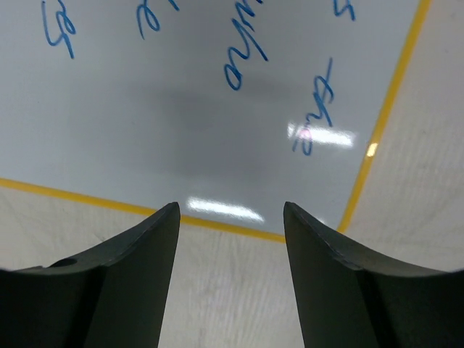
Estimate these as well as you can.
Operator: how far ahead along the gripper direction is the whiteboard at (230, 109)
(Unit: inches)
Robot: 2.7 inches in the pointing direction.
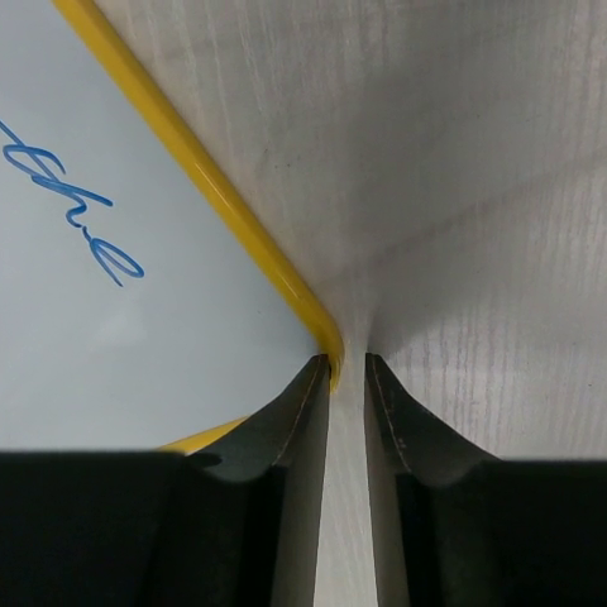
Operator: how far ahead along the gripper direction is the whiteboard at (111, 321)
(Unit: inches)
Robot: 0.8 inches in the pointing direction.
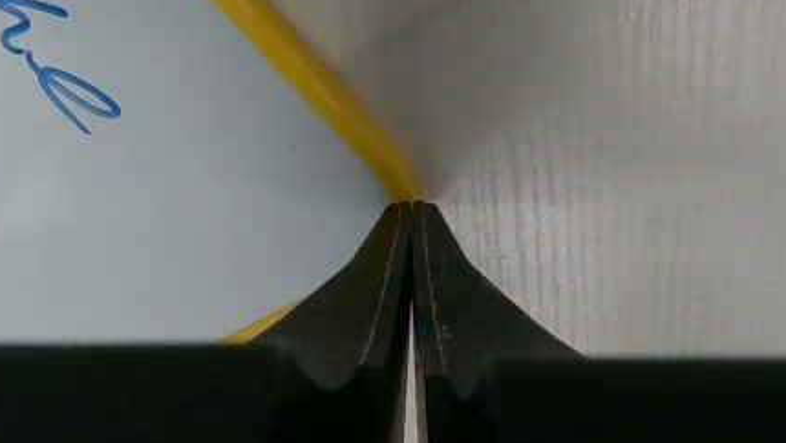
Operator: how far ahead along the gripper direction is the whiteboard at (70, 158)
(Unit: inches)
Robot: 0.8 inches in the pointing direction.
